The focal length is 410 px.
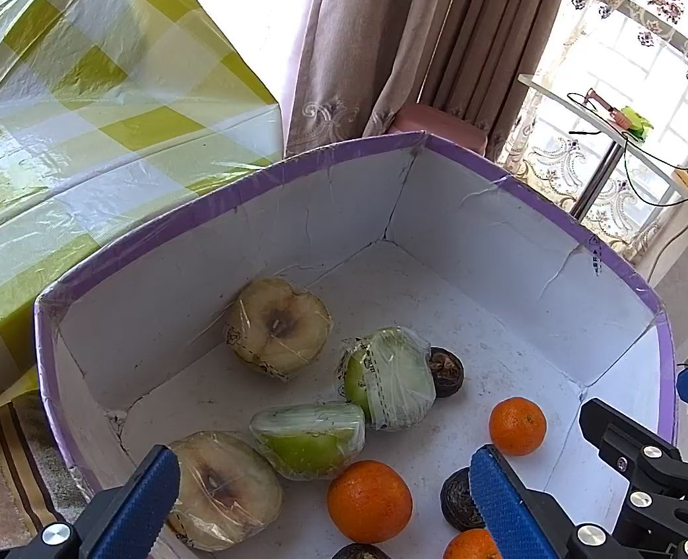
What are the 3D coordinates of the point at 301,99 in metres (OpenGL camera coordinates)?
(-0.111, 0.504, -1.049)

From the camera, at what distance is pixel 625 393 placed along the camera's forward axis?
23.3 centimetres

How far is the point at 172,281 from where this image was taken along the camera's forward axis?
0.641 feet

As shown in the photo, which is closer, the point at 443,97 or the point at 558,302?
the point at 558,302

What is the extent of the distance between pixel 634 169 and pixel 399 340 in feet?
5.65

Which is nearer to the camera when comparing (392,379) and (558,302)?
(392,379)

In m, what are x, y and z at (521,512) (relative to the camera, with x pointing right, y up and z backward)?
(0.040, -0.049, -0.073)

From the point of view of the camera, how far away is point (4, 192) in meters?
0.17

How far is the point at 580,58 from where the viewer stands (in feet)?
4.43

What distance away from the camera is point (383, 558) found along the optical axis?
16.6 cm

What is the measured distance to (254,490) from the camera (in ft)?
0.57

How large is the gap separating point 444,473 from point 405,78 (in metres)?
1.02

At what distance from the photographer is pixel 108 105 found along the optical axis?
258 millimetres

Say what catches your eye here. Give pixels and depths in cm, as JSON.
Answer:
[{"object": "purple-rimmed white cardboard box", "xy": [217, 197], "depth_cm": 19.4}]

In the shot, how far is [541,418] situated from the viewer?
0.794 feet

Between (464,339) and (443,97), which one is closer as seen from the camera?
(464,339)

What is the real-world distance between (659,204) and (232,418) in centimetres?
186.3

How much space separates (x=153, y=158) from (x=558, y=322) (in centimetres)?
32.6
